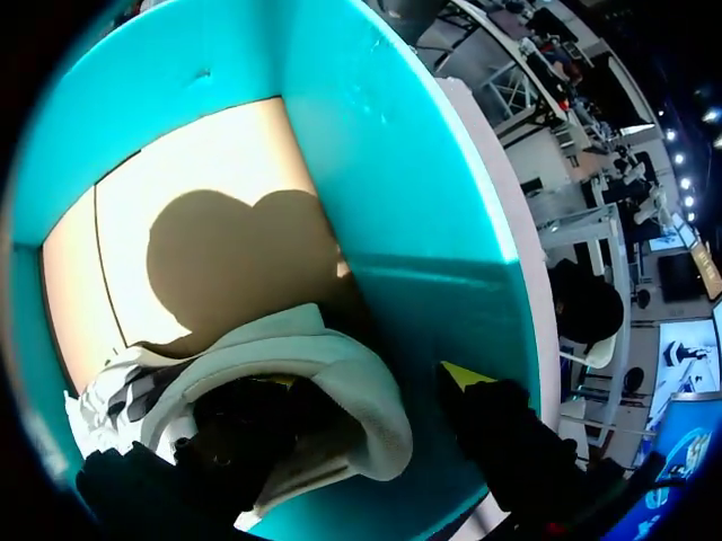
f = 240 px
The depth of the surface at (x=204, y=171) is 139 mm.
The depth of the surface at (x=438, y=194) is 80 mm.
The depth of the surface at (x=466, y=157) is 64 mm.
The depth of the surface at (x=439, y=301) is 105 mm.
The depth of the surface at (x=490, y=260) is 73 mm.
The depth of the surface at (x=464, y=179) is 67 mm.
